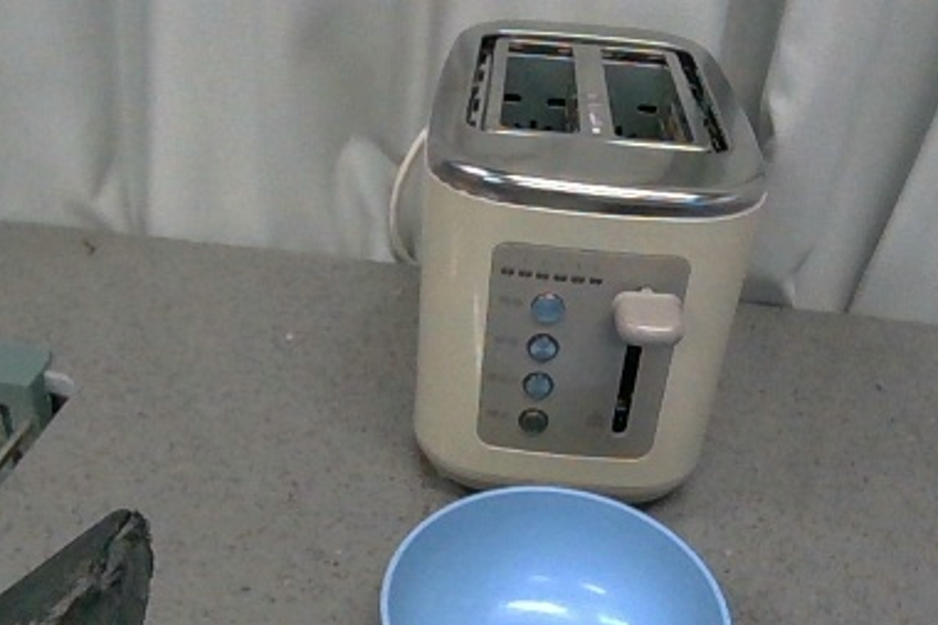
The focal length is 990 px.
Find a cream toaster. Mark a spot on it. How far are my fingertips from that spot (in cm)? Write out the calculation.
Where the fingertips would meet: at (558, 547), depth: about 10.2 cm
Cream toaster: at (593, 179), depth: about 40.5 cm
Ahead = object depth - fingertip depth = 40.5 - 10.2 = 30.3 cm
Right of the fingertips: about 4.5 cm
Down from the fingertips: about -9.6 cm
Distance = sqrt(ahead^2 + right^2 + down^2) = sqrt(30.3^2 + 4.5^2 + (-9.6)^2) = 32.1 cm
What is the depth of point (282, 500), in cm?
49.6
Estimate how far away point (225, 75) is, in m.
0.649
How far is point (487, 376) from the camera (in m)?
0.449
